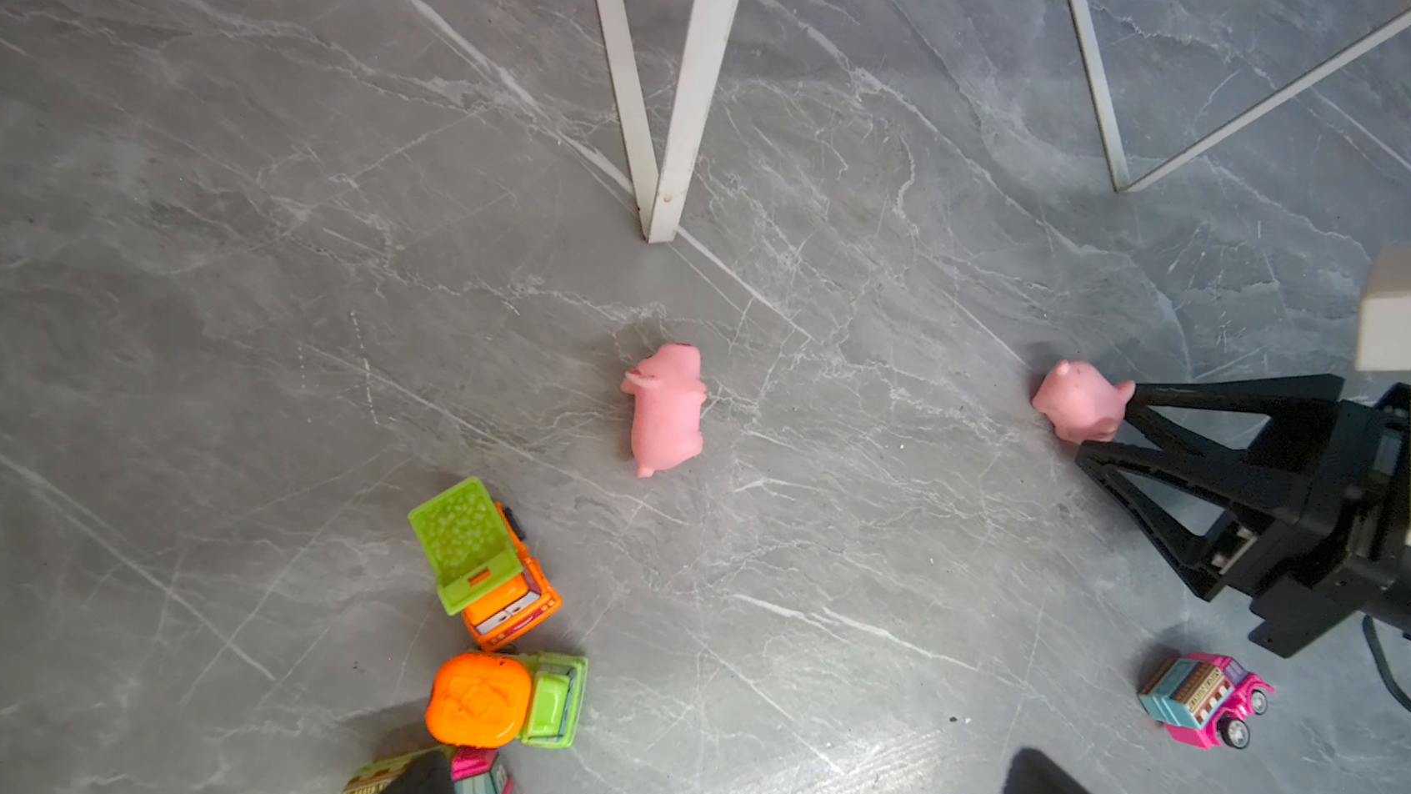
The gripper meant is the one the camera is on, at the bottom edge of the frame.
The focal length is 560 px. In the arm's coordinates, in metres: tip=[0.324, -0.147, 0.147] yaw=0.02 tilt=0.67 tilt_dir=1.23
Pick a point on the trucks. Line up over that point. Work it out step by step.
Trucks: pixel (508, 701)
Spot straight below the gripper: (635, 656)
Offset right in the image ≈ -0.043 m
Offset up in the image ≈ -0.005 m
Image right, in the arm's axes = (cos(yaw), sin(yaw)) = (cos(0.02), sin(0.02)) = (1.000, 0.020)
Image up, in the arm's axes = (-sin(yaw), cos(yaw)) = (-0.020, 1.000)
Move = offset right × image right + offset up × image up = -0.043 × (1.000, 0.020) + (-0.005) × (-0.020, 1.000) = (-0.043, -0.006) m
New position = tip + move = (0.324, -0.147) + (-0.043, -0.006) = (0.281, -0.153) m
Distance to move = √((-0.043)² + (-0.006)²) = 0.043 m
Lined up to begin with (within 0.02 m)? 0.043 ≥ 0.02, so no
